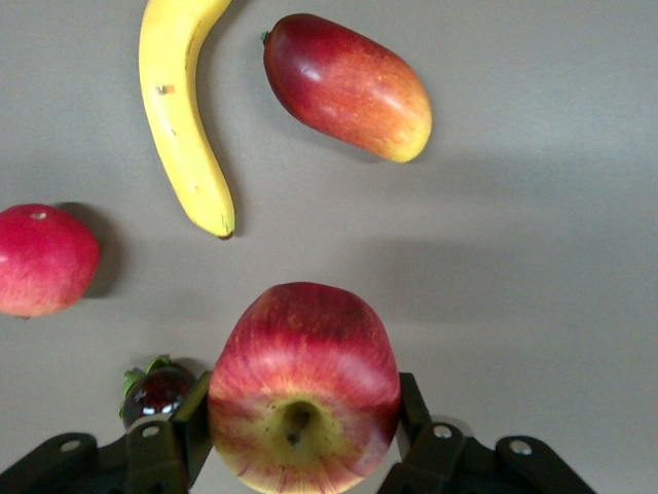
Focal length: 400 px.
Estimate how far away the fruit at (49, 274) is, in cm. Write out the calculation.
Physical size ~ 7.5 cm
Edges: (49, 206), (49, 313)
Apparent size = 313 - 206 = 107 px
Depth = focal length * physical size / apparent size = 400 * 7.5 / 107 = 28.0 cm
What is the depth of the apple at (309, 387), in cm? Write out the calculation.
Physical size ~ 6.2 cm
Edges: (209, 387), (399, 387)
Apparent size = 399 - 209 = 190 px
Depth = focal length * physical size / apparent size = 400 * 6.2 / 190 = 13.1 cm
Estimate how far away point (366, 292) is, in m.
0.327
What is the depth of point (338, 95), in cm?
23.9
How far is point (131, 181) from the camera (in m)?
0.308
